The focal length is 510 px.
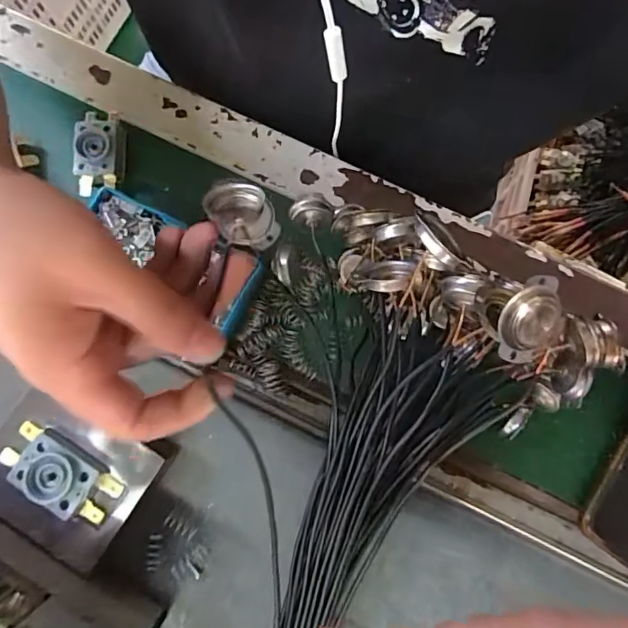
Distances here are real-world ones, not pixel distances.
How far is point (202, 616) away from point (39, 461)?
11.8 cm

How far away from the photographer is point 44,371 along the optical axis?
191 mm

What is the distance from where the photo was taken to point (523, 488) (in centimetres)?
32.2

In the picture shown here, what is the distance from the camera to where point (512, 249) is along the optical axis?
336 mm

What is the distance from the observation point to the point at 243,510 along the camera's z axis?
0.969 feet

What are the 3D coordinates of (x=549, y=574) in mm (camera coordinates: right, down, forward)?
(127, 136, 280)

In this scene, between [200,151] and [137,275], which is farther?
[200,151]

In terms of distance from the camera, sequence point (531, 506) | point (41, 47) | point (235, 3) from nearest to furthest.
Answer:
point (235, 3), point (531, 506), point (41, 47)

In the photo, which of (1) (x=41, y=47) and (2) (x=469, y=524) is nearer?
(2) (x=469, y=524)

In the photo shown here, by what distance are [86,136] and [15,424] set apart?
18.0cm

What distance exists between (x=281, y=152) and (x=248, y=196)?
0.13 m

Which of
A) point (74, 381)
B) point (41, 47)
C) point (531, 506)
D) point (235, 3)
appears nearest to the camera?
point (74, 381)

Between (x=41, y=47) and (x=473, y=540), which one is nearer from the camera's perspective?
(x=473, y=540)

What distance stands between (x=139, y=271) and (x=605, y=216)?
62.9 cm

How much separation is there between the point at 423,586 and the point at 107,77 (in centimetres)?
38.0

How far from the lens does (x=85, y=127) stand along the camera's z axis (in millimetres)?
333

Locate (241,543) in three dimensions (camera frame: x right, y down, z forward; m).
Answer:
(-0.038, 0.121, 0.294)

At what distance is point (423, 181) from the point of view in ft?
1.77

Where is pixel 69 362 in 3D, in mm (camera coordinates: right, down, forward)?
(-87, 15, 192)

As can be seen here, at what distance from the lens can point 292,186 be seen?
342 millimetres

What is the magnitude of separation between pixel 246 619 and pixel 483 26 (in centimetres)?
32.0

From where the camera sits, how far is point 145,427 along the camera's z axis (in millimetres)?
215

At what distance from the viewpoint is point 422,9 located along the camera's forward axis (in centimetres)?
21.9
